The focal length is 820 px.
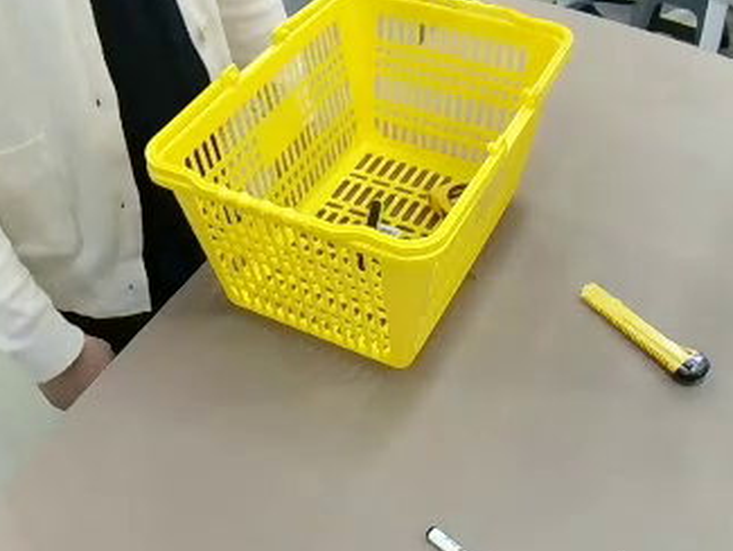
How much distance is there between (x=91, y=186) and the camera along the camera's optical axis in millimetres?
734

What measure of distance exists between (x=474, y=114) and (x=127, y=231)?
37.6 cm

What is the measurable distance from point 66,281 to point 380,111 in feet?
1.26

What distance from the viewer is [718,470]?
0.63m

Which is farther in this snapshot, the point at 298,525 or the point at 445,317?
the point at 445,317

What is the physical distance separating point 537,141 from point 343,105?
0.23 meters

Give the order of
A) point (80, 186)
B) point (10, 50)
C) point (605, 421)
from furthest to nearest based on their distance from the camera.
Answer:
point (80, 186) → point (605, 421) → point (10, 50)

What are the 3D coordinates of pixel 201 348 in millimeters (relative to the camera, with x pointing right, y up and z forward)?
(-150, -66, 733)

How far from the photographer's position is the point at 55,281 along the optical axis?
31.44 inches

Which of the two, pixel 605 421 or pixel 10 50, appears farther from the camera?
pixel 605 421

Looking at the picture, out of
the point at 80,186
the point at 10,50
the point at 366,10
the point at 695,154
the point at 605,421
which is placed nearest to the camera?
the point at 10,50

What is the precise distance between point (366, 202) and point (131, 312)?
28.2 centimetres

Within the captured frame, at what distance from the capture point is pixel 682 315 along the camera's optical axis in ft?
2.46

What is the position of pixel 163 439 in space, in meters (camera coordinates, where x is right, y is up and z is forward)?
(-0.172, -0.137, 0.666)

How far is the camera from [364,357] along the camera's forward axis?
2.367 ft

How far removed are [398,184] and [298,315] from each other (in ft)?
0.77

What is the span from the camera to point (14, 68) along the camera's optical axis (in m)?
0.62

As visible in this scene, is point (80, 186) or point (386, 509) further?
point (80, 186)

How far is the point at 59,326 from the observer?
716 millimetres

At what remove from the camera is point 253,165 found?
75.6 cm

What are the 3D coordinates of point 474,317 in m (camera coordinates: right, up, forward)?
(0.101, -0.038, 0.752)

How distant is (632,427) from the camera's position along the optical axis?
664mm

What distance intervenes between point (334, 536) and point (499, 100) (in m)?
0.46
